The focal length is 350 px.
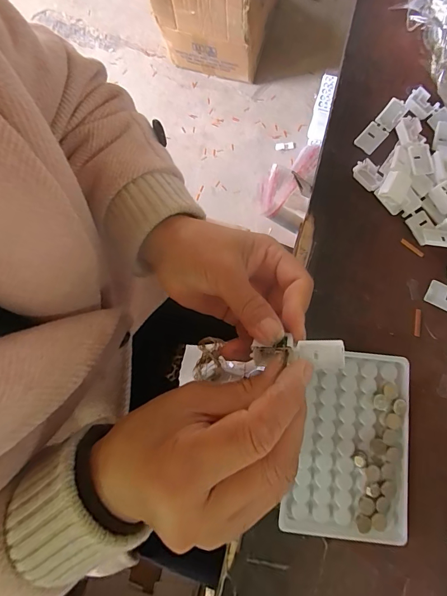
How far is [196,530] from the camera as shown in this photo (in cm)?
17.9

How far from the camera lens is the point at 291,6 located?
1028 millimetres

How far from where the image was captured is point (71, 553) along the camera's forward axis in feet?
0.78

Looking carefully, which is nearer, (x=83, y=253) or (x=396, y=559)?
(x=83, y=253)

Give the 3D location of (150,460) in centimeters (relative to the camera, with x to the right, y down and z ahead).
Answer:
(-3.1, 7.0, 18.7)

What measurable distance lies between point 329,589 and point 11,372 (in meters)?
0.27

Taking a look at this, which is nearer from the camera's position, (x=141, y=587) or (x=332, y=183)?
(x=332, y=183)

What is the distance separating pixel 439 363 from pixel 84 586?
3.333ft

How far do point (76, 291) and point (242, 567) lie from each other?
0.23 meters

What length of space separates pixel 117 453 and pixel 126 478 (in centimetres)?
1.4

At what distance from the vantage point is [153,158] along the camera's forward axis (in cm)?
28.8

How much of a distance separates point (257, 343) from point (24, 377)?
12.8cm

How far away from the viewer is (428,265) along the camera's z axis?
0.942ft

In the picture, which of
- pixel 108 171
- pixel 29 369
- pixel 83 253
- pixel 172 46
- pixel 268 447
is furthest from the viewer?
pixel 172 46

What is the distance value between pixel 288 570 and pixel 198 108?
110.3 cm

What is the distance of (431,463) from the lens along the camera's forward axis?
0.952ft

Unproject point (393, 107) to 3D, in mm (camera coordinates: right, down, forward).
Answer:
(155, -175, 277)

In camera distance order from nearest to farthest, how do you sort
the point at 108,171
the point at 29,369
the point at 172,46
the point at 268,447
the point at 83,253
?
the point at 268,447 → the point at 29,369 → the point at 83,253 → the point at 108,171 → the point at 172,46

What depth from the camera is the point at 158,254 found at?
0.884 feet

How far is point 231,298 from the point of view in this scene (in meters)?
0.23

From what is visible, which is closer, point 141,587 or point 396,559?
point 396,559

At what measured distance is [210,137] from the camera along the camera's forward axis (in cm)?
104.4

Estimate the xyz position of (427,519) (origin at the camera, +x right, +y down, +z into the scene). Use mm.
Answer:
(157, 160, 291)
